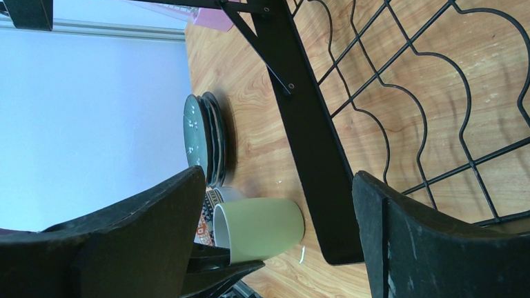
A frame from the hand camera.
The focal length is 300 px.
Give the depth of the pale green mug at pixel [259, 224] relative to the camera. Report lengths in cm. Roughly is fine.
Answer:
35 centimetres.
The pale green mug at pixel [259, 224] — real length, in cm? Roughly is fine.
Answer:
12 centimetres.
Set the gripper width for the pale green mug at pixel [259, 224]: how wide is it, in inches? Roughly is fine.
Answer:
3 inches.
